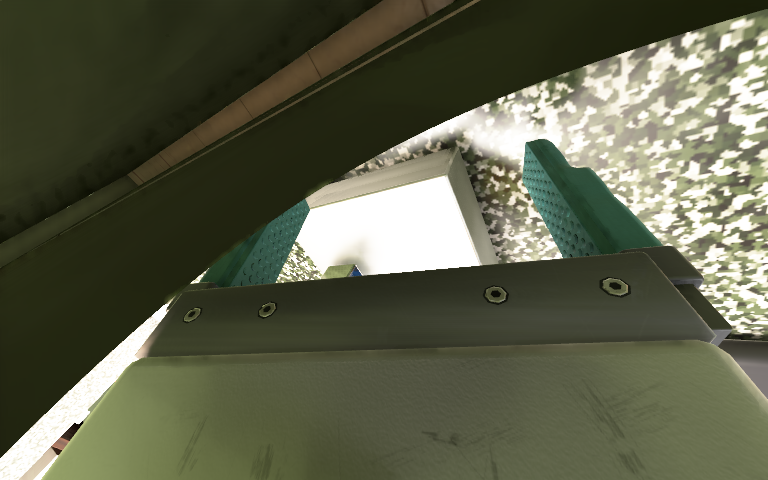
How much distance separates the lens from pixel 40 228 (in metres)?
1.76

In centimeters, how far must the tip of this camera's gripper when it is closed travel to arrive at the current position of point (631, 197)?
12.5

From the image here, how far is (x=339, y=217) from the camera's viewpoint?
0.670 feet

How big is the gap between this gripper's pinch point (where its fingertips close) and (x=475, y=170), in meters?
0.06

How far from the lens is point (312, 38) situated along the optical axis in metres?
0.84

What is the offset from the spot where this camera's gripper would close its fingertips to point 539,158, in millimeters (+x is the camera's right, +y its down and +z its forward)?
(51, -2, -31)

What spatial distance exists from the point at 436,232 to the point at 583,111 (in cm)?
9.5

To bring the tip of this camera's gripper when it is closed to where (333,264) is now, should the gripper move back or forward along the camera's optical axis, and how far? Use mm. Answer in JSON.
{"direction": "forward", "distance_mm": 96}

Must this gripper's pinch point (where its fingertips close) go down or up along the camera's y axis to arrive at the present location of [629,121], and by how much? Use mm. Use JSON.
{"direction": "up", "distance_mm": 25}

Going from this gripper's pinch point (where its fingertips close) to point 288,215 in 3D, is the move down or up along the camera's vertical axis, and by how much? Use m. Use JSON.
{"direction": "down", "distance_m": 0.019}

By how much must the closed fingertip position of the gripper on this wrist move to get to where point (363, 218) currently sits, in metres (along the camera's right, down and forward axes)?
(-0.024, 0.016, 0.047)

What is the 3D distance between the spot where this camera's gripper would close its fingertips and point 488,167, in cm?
6.2

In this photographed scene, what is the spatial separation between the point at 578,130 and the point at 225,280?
175 mm

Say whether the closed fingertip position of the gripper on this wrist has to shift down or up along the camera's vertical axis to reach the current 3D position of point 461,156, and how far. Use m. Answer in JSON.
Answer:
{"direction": "up", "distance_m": 0.020}

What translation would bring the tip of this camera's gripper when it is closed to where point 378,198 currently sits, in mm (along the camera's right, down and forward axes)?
(-14, 5, 31)

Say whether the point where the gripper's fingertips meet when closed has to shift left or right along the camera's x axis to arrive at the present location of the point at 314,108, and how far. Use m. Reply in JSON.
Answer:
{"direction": "left", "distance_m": 0.030}

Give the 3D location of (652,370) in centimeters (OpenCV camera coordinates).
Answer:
(3.8, 1.9, 4.2)

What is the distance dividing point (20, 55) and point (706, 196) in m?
0.41

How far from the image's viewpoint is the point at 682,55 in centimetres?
11.9

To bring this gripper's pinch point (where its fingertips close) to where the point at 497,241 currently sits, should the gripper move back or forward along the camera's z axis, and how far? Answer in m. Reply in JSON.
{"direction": "forward", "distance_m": 0.064}
